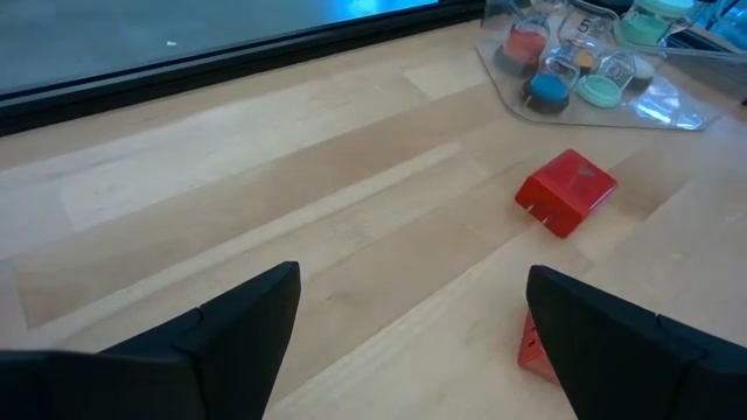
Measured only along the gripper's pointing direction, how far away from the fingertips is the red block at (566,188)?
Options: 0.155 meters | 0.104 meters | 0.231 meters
0.155 meters

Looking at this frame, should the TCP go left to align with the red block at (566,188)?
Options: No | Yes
No

